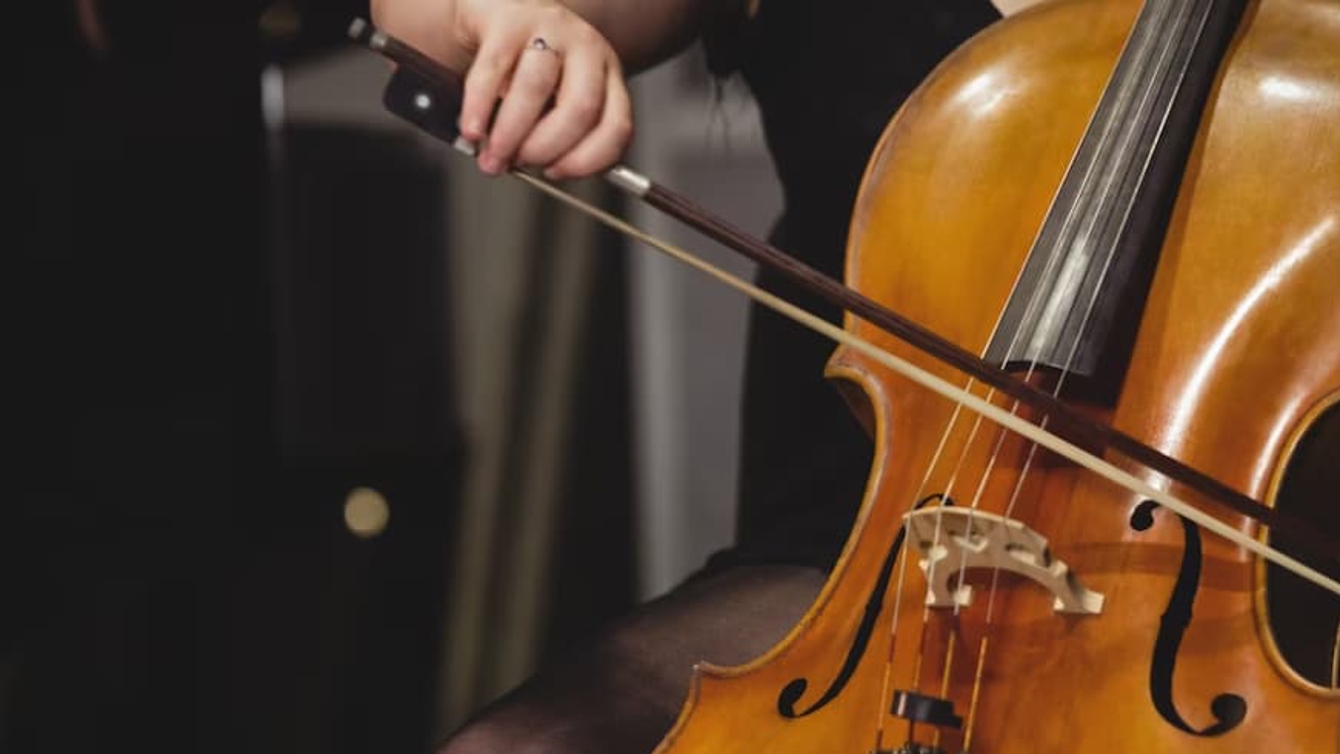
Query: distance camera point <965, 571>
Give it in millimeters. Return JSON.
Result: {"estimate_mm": 1063}
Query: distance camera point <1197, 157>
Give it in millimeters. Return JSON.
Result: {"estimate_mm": 1159}
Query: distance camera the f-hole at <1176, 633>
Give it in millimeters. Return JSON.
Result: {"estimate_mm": 1030}
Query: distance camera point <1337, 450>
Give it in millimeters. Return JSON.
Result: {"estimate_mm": 1108}
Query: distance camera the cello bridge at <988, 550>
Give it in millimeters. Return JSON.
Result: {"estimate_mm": 1029}
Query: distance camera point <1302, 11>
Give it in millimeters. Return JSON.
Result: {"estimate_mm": 1186}
